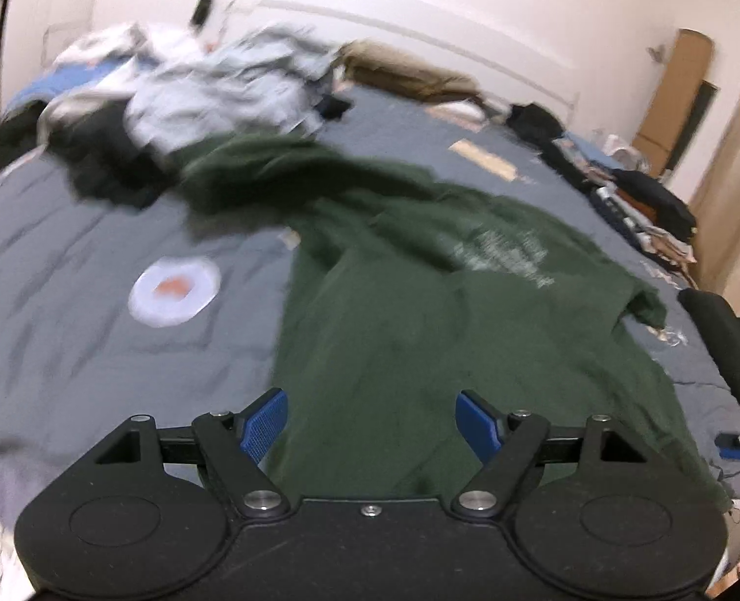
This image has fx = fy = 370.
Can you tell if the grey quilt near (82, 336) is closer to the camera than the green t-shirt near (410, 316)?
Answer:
Yes
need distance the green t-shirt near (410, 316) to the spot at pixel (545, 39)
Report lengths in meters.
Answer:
1.963
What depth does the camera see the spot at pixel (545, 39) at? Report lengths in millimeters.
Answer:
1384
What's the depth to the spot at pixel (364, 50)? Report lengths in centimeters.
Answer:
121.7
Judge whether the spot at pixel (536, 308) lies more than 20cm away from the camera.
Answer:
Yes
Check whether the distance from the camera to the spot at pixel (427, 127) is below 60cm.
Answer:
No
